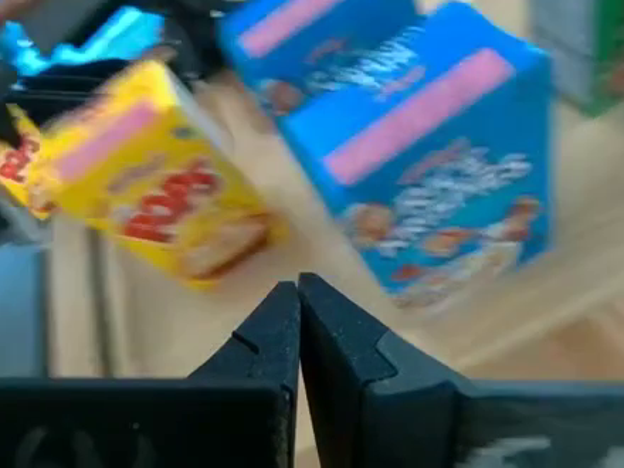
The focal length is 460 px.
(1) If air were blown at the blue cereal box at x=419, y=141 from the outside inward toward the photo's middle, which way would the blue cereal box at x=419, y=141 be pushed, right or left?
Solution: Left
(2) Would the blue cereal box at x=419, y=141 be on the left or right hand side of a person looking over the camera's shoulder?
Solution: Right
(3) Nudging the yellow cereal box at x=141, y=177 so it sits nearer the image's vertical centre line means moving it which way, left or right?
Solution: Right
